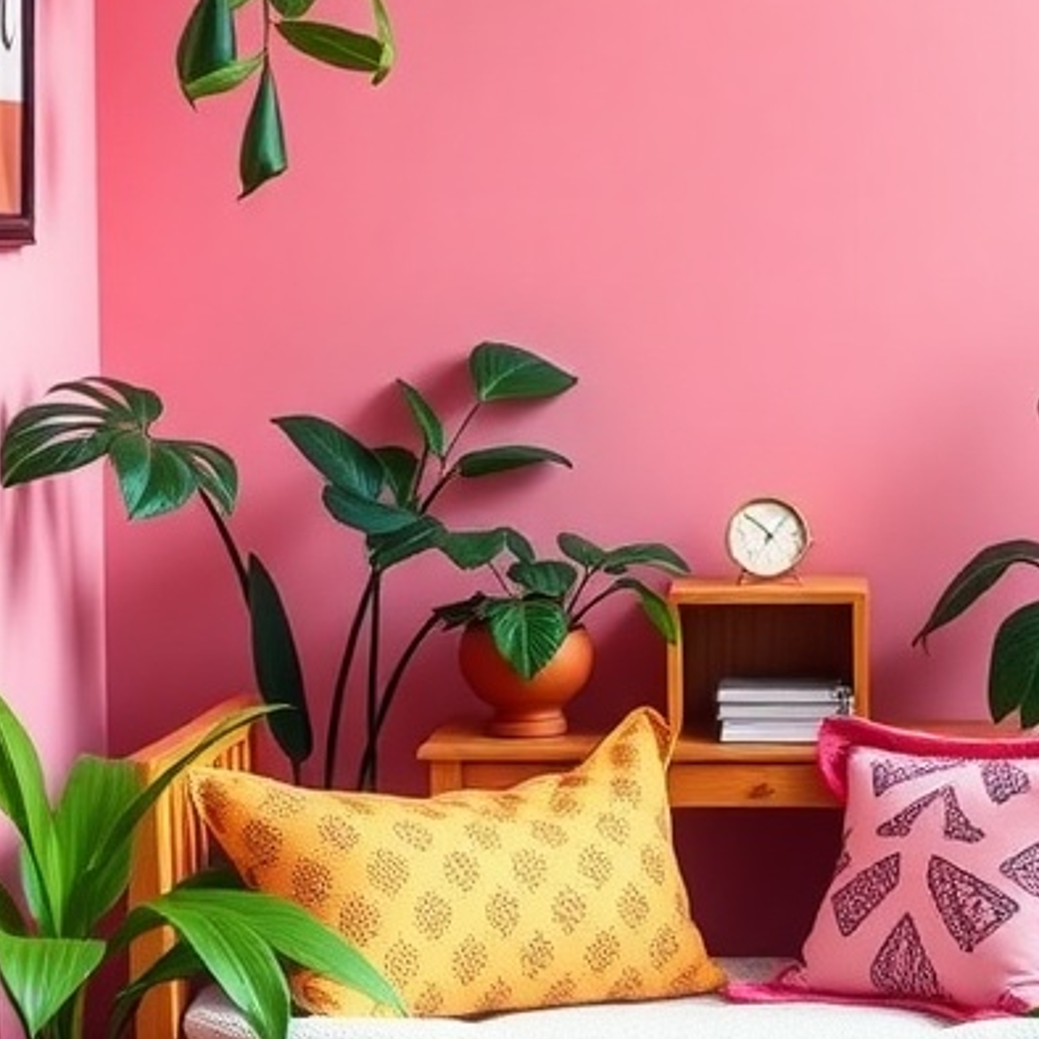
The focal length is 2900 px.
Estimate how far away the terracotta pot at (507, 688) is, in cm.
398.8
